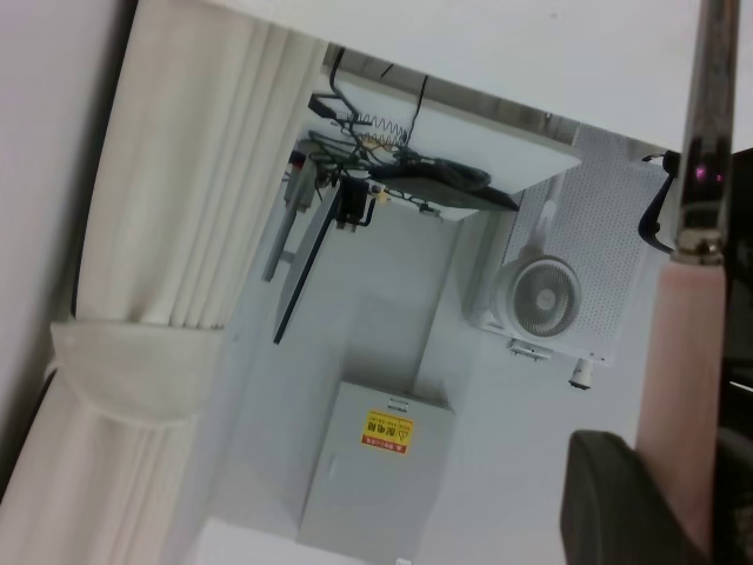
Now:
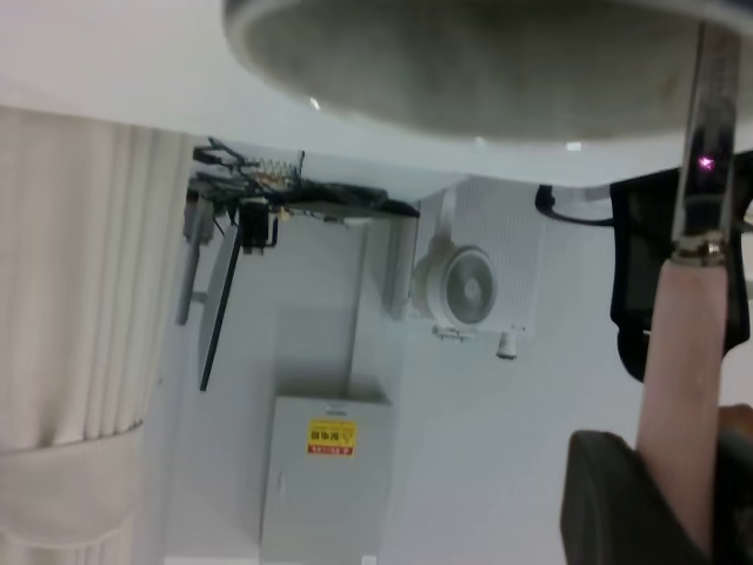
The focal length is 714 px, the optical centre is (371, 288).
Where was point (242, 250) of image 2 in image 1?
[336, 223]
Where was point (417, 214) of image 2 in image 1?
[515, 209]
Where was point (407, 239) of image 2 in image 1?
[499, 245]
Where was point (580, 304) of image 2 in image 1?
hidden
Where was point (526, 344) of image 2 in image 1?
[603, 376]
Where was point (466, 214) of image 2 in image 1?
[563, 231]
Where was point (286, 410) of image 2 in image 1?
[348, 395]
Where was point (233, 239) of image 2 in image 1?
[330, 203]
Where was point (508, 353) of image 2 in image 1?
[582, 382]
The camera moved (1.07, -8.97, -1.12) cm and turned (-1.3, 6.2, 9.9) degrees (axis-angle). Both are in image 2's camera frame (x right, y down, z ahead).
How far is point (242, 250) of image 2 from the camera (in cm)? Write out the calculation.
In image 1: (336, 223)
Lens distortion: small
Without the rotation = (336, 223) rotated by (1.3, -6.2, -9.9) degrees = (246, 220)
Disparity in y = 220 − 250 = -30 px
Pixels from centre = 220 − 288 = -68 px
Depth = (focal length × move down − pixels from centre × move ahead) ÷ disparity = (714 × (-8.97) − (-68) × (-1.12)) ÷ (-30) = (-6404.58 − 76.16) ÷ (-30) = -6480.74 ÷ (-30) = 216.0 cm
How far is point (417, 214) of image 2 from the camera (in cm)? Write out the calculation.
In image 1: (515, 209)
Lens distortion: small
Without the rotation = (515, 209) rotated by (1.3, -6.2, -9.9) degrees = (420, 177)
Disparity in y = 177 − 214 = -37 px
Pixels from centre = 177 − 288 = -111 px
Depth = (focal length × move down − pixels from centre × move ahead) ÷ disparity = (714 × (-8.97) − (-111) × (-1.12)) ÷ (-37) = (-6404.58 − 124.32) ÷ (-37) = -6528.9 ÷ (-37) = 176.5 cm
